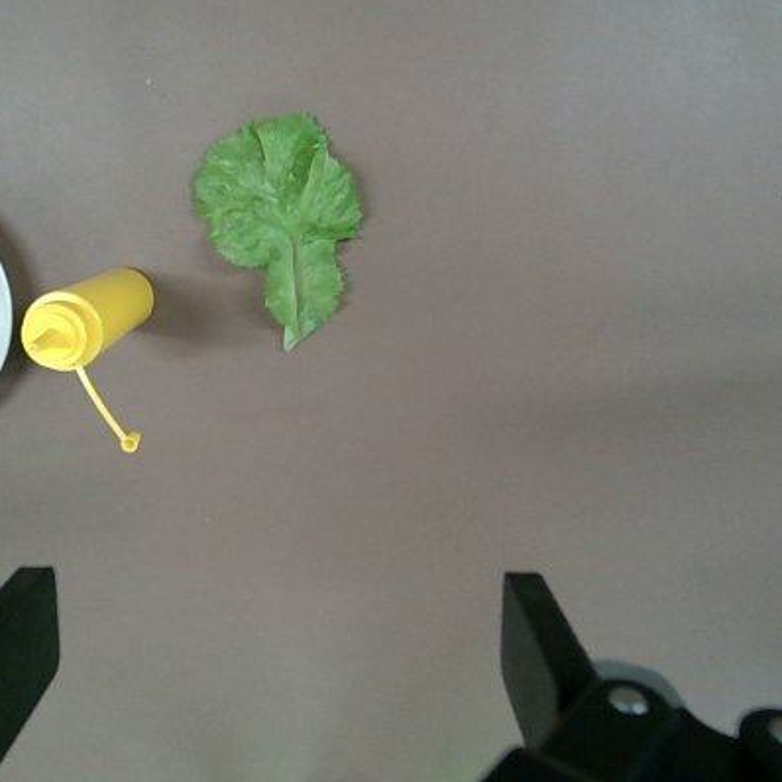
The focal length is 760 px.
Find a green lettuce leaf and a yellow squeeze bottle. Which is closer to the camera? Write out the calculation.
Green lettuce leaf: pixel (278, 201), depth ≈ 56.4 cm
Yellow squeeze bottle: pixel (77, 321), depth ≈ 45.0 cm
Compare the depths: 45.0 < 56.4
Closer: yellow squeeze bottle
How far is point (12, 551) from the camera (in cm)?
64.3
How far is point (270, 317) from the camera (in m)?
0.593
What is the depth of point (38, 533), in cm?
63.9
